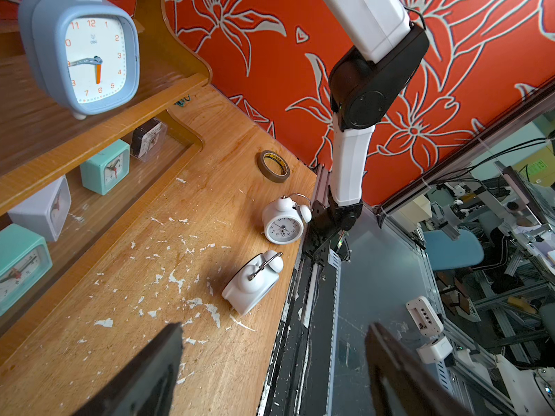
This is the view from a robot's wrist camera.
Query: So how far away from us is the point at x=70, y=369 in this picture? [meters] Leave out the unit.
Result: 0.244
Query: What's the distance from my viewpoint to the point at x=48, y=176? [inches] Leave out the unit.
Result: 7.2
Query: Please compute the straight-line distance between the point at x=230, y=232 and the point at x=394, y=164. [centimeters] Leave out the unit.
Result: 61.6
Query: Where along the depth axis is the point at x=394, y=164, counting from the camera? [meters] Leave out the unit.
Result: 0.793
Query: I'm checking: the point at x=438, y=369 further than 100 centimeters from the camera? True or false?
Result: False.
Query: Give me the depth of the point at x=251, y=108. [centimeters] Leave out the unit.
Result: 81.8
